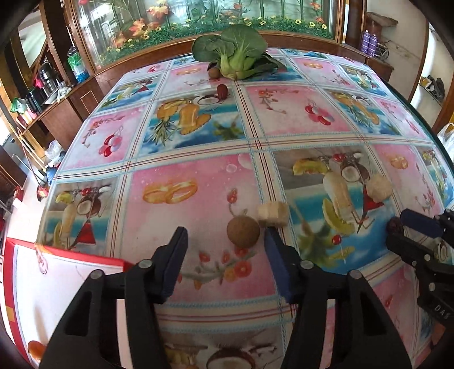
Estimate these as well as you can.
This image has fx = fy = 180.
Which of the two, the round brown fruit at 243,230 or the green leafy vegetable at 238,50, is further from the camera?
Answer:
the green leafy vegetable
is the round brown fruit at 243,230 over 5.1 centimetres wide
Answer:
no
